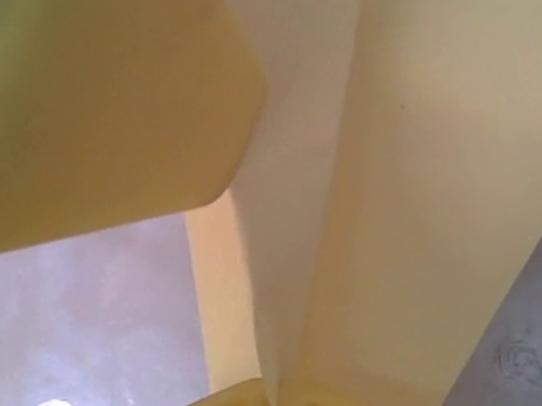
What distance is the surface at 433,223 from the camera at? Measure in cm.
about 11.6 cm
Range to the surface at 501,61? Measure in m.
about 0.114 m
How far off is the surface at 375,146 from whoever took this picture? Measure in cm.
about 11.8 cm
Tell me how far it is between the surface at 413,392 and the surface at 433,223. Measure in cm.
about 3.0 cm
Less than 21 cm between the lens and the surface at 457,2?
yes
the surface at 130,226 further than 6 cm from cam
yes
